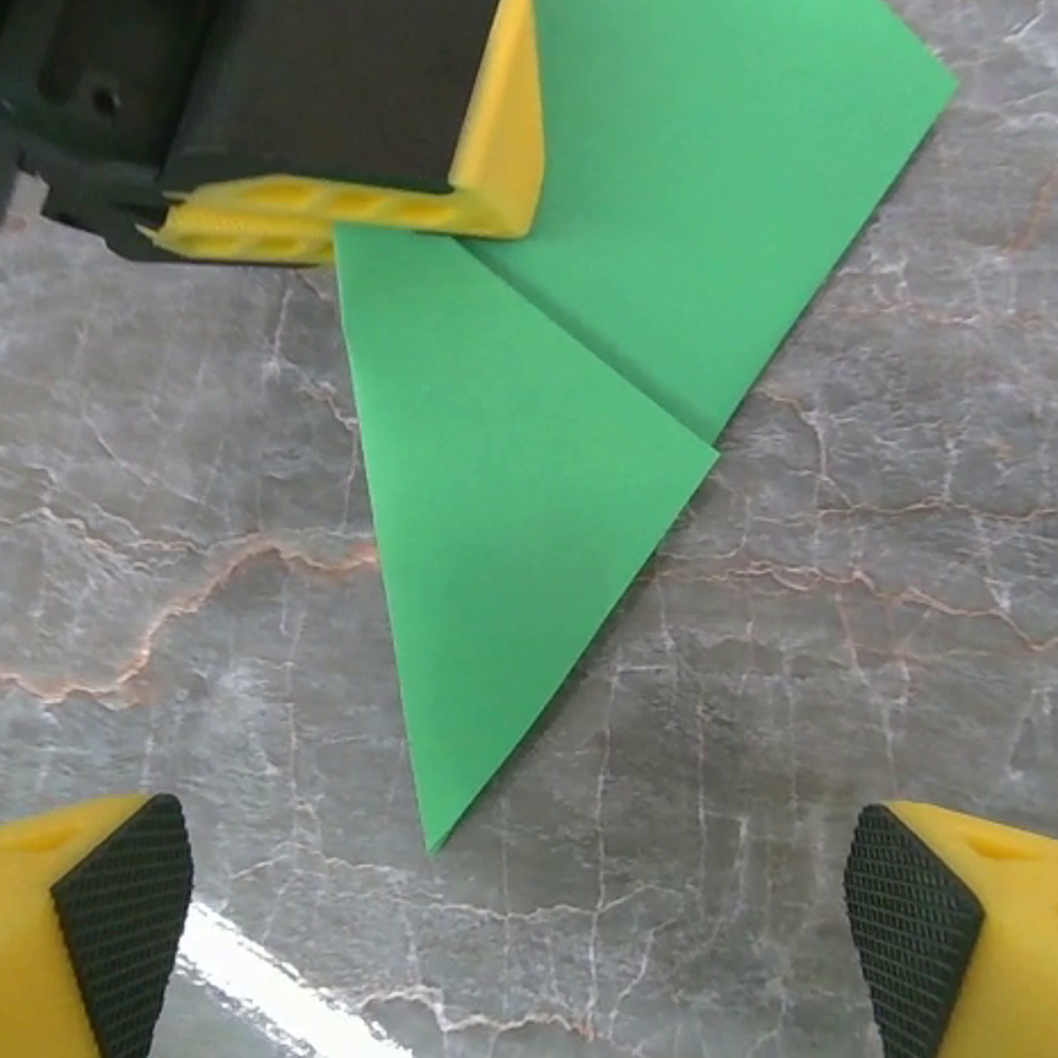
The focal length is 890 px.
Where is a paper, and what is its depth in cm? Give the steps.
Pixel: (503, 535)
Edge pixels: (382, 229), (715, 460)
Size in pixels = sqrt((715 - 382)**2 + (460 - 229)**2) = 405 px
Physical size ~ 7.7 cm
Depth = focal length * physical size / size in pixels = 890 * 7.7 / 405 = 16.9 cm
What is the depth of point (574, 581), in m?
0.17
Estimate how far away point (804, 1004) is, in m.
0.15
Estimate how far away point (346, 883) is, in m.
0.17
